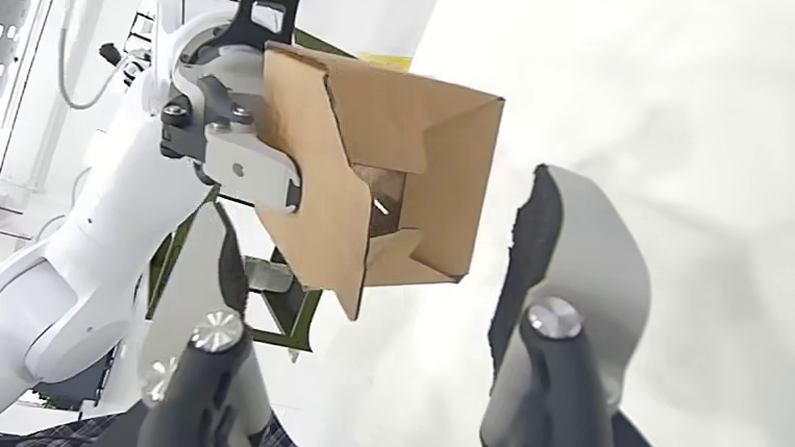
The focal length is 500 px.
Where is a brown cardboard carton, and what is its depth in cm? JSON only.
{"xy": [391, 154], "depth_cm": 17.1}
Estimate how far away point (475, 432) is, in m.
0.41
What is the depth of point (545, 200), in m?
0.10
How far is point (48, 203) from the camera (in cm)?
613.3
